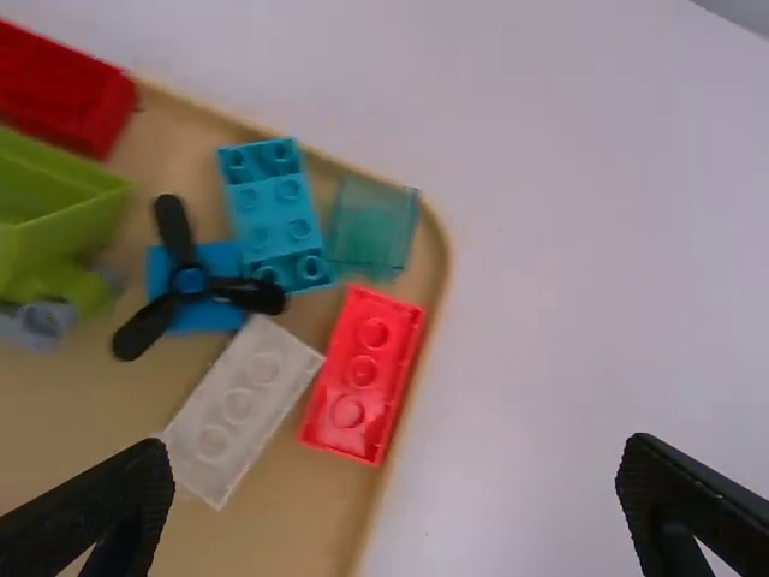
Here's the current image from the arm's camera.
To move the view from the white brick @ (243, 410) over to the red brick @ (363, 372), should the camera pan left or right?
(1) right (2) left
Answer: (1)
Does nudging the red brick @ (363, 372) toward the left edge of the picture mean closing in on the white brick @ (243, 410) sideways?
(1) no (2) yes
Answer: (2)
